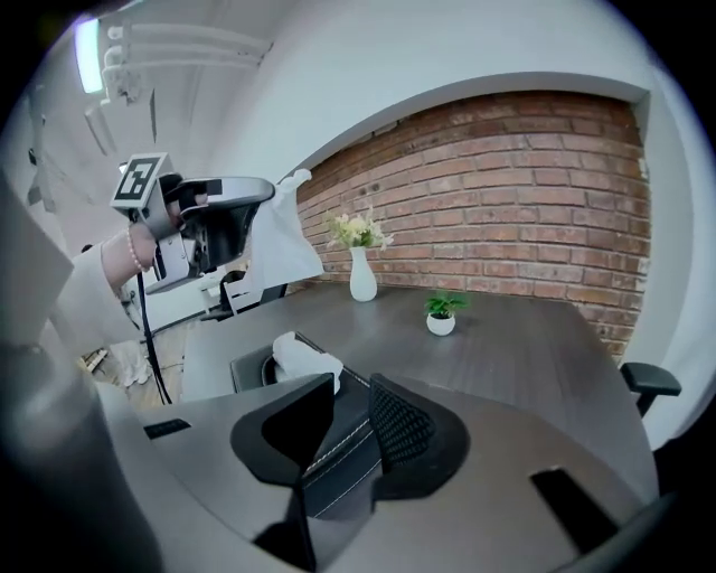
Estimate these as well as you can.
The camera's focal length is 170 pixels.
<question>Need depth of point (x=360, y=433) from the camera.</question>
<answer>That's 0.110 m.</answer>
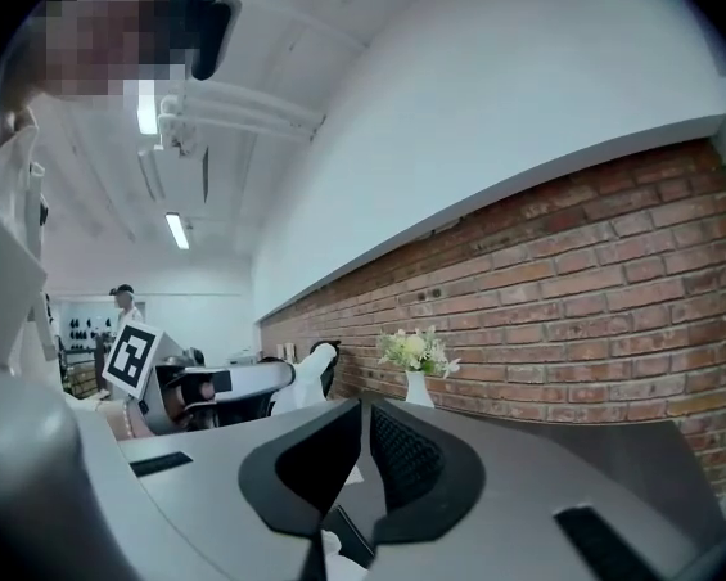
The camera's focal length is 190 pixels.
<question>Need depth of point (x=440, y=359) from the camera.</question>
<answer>That's 0.500 m.</answer>
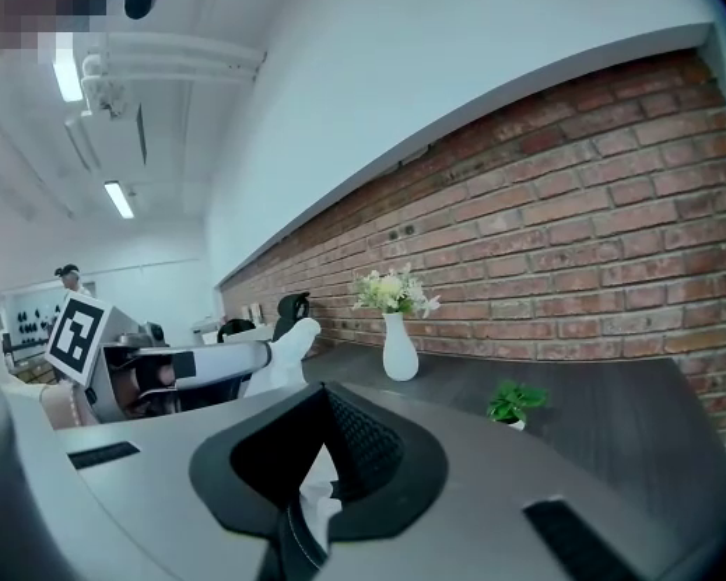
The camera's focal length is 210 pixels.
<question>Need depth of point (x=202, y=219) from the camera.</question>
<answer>That's 3.332 m.</answer>
